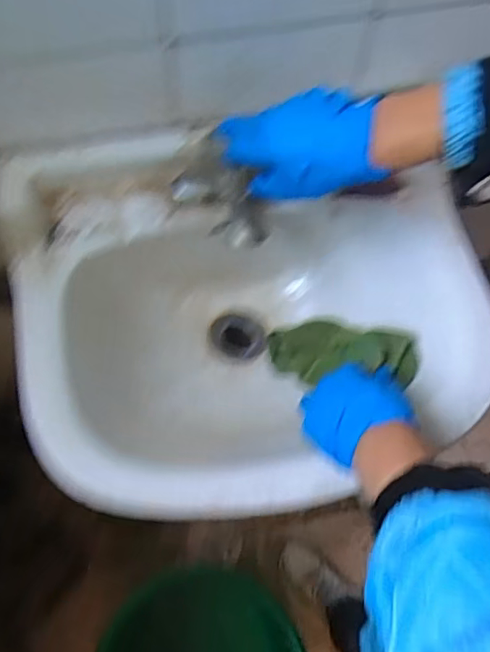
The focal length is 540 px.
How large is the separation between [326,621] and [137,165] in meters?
0.938

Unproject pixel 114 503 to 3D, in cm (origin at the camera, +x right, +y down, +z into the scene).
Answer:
(-11.3, 15.3, 46.4)

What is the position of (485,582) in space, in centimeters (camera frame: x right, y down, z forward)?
(11.9, 12.8, 28.0)

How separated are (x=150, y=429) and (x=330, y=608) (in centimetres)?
75.4

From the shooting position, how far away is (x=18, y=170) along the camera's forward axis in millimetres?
555

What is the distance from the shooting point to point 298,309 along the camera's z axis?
0.677m

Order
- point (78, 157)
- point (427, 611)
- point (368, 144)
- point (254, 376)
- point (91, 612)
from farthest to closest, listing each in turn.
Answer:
point (91, 612)
point (254, 376)
point (78, 157)
point (368, 144)
point (427, 611)

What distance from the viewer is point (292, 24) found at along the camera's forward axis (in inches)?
19.80

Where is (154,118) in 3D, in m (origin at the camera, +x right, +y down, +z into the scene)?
(-0.096, -0.220, 0.563)

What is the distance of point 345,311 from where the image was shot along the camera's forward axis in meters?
0.650

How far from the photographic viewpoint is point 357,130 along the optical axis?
0.411 m

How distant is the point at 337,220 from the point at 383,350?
16.9cm

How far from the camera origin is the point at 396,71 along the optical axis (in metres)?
0.583

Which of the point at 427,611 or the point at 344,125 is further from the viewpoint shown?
the point at 344,125

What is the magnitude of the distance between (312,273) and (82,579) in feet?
3.168

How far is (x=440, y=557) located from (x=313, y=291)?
1.314ft

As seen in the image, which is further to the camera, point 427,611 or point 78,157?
point 78,157

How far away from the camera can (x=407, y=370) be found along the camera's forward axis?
57.3 cm

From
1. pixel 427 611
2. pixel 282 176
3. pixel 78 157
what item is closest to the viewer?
pixel 427 611

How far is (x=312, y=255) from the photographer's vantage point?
2.157ft

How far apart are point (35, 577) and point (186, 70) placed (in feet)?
3.641

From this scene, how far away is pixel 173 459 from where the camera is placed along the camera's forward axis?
49.7 centimetres
